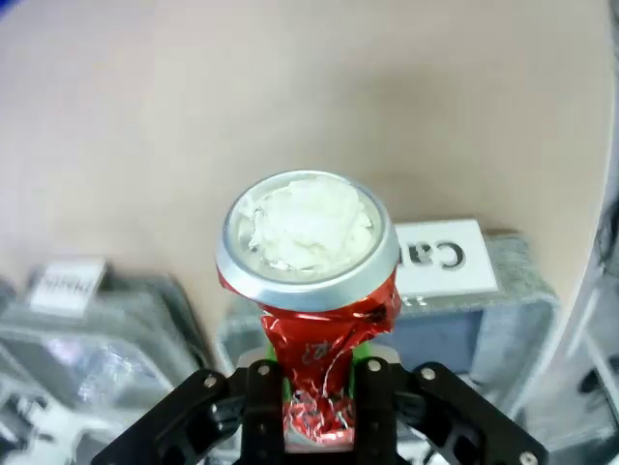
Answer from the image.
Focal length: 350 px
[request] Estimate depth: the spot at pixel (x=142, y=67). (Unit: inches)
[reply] 10in.
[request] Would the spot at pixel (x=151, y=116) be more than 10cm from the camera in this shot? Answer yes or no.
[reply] Yes.
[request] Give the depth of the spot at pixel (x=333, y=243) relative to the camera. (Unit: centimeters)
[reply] 9cm.
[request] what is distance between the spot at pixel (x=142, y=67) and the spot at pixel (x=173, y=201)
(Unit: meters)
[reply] 0.13m.
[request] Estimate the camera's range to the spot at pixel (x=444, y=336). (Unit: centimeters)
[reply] 35cm.
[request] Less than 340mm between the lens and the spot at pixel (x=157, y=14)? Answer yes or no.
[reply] Yes.
